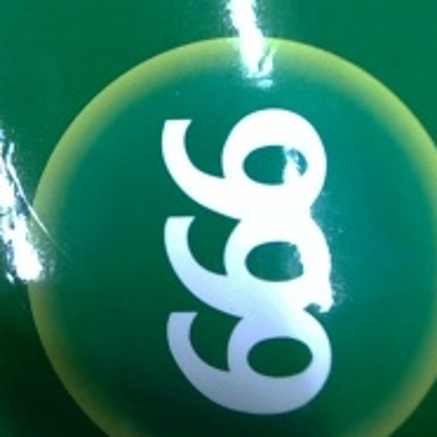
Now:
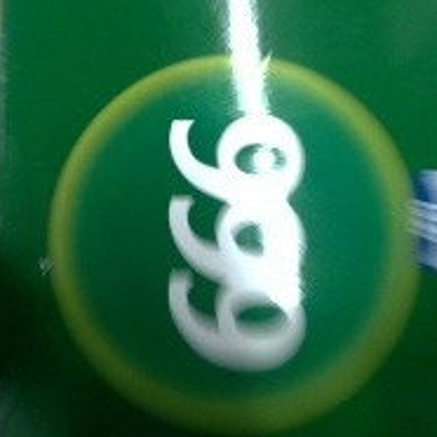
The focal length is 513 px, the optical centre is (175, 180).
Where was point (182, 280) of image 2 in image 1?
moved
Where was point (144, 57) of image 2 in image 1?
moved
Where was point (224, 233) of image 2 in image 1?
moved
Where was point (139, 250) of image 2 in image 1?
moved
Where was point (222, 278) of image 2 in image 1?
moved
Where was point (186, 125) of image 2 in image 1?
moved
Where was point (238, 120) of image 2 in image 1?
moved
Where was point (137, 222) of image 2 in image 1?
moved
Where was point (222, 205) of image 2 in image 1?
moved
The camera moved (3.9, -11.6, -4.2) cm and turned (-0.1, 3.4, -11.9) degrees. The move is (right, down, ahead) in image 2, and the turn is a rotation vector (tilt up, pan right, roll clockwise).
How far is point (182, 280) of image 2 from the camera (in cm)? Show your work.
Match in image 1: it moved, so can't triangulate
Estimated depth ~ 6.6 cm
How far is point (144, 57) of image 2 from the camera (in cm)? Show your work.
Match in image 1: it moved, so can't triangulate
Estimated depth ~ 6.7 cm
